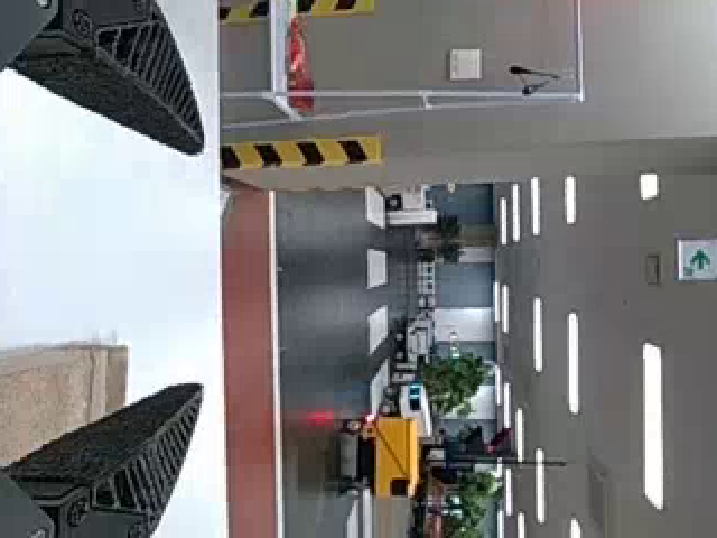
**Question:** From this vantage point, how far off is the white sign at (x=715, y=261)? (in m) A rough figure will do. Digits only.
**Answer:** 2.6

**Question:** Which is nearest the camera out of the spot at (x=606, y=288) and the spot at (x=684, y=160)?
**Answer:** spot at (x=684, y=160)

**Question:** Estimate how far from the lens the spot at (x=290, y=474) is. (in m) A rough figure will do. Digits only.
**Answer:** 3.3

